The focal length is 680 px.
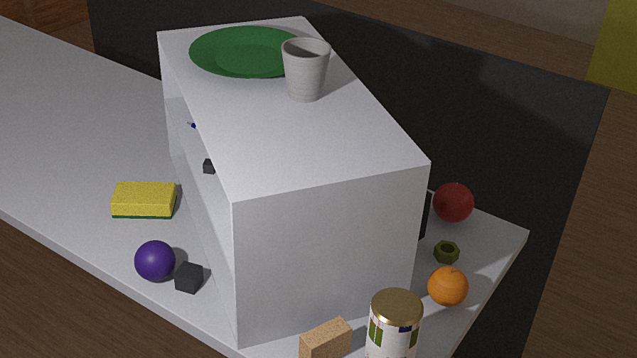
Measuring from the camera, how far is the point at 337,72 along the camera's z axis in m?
1.137

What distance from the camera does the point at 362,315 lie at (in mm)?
1069

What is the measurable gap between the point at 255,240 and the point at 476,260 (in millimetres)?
468

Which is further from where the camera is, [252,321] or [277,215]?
[252,321]

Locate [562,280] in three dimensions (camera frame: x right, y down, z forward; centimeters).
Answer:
(84.6, 35.1, 236.0)

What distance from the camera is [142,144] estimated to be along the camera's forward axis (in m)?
1.435

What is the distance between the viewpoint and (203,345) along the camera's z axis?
2.064 meters

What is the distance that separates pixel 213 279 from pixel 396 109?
80.6 cm

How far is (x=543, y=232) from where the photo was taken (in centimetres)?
167.2

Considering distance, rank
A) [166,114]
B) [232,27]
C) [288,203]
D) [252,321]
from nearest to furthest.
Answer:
[288,203] < [252,321] < [232,27] < [166,114]

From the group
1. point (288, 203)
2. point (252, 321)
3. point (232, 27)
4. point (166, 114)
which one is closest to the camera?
point (288, 203)

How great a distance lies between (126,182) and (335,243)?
50.2 cm

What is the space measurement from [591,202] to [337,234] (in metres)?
2.078

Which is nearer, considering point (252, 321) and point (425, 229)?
point (252, 321)

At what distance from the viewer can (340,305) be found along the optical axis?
103.3 centimetres

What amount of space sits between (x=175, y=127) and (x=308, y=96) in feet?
0.998

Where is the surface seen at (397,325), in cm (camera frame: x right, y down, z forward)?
(10.6, 19.8, 91.9)

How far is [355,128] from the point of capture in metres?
0.998

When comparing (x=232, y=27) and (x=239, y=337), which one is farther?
(x=232, y=27)

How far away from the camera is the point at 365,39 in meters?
1.698

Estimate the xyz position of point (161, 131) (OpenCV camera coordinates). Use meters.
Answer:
(-0.342, -0.104, 1.481)

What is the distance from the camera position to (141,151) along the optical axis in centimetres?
141.4

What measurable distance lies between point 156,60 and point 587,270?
164.7 centimetres
